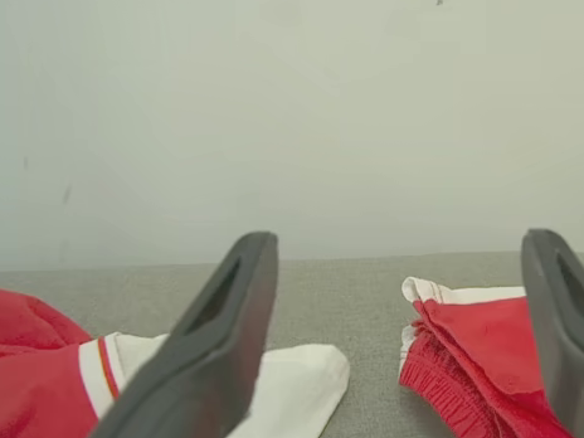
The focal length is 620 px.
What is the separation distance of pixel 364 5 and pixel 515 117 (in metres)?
0.197

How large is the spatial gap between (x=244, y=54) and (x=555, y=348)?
55.5 centimetres

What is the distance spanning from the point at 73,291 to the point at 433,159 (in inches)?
14.11

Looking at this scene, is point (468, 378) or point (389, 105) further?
point (389, 105)

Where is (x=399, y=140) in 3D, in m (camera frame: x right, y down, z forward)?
(0.111, -0.082, 0.631)

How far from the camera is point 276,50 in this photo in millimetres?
599

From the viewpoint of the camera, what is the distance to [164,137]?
2.084ft

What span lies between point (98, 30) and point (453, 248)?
1.373ft

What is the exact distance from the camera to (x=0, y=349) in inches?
13.72

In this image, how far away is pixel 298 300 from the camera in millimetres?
446

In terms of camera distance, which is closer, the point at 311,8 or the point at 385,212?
the point at 311,8

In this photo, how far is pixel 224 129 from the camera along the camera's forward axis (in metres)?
0.631

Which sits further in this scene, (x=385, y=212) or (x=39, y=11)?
(x=385, y=212)

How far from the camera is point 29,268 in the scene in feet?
2.271

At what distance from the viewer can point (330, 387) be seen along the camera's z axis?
344 mm

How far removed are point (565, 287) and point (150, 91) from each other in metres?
0.575

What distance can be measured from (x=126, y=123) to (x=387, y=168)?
0.258 metres

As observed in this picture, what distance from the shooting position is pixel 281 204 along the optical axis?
660mm

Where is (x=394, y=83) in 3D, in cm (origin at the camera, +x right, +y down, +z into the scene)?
(10.2, -13.6, 60.7)

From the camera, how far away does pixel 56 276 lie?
0.506m

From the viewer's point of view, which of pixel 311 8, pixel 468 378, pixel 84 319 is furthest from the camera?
pixel 311 8

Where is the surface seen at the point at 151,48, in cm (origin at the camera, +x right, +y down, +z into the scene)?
(-12.8, -16.0, 60.2)

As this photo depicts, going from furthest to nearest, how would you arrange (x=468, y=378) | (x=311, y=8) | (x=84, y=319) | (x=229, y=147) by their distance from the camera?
(x=229, y=147) → (x=311, y=8) → (x=84, y=319) → (x=468, y=378)
